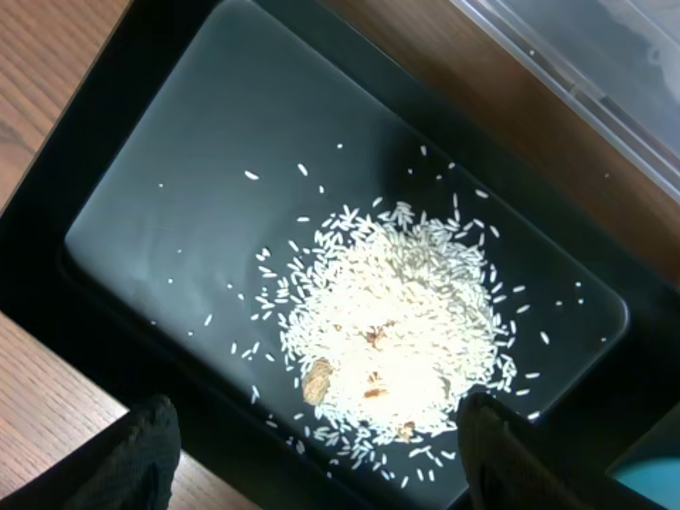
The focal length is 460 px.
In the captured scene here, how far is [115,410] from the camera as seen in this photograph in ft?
0.816

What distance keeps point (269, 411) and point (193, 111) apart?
157 mm

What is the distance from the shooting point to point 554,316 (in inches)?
8.91

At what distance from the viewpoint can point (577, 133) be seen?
0.703ft

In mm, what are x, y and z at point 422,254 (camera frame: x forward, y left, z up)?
(218, -38, 0)

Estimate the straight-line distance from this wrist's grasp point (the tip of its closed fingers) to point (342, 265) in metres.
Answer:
0.132

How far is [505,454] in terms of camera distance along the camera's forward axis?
0.235ft

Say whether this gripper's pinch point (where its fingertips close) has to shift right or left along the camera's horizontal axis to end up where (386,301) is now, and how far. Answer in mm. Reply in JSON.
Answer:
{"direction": "right", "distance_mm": 28}

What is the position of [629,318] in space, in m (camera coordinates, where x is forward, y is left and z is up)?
(0.224, -0.137, -0.030)

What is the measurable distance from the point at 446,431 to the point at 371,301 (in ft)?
0.267

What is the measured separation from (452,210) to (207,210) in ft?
0.386

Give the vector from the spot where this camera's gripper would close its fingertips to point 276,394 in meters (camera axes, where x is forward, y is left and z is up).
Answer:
(0.144, 0.027, -0.039)

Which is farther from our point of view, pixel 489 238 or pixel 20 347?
pixel 20 347

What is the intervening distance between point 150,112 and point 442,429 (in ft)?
0.704

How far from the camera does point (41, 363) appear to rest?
0.245m

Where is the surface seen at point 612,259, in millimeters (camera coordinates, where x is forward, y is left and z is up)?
(198, -114, -2)

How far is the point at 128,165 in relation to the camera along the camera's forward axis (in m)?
0.221

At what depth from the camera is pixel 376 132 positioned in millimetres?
214

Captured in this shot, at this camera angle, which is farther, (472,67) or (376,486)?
(376,486)

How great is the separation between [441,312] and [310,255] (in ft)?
0.222

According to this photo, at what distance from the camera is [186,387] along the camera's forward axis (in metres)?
0.235

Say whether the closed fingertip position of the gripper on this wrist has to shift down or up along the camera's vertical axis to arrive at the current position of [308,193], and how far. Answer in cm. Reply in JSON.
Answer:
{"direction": "up", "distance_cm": 6.3}

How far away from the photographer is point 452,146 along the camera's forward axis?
208mm

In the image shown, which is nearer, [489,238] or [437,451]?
[489,238]

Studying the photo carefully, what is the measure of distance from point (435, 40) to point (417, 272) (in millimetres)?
105
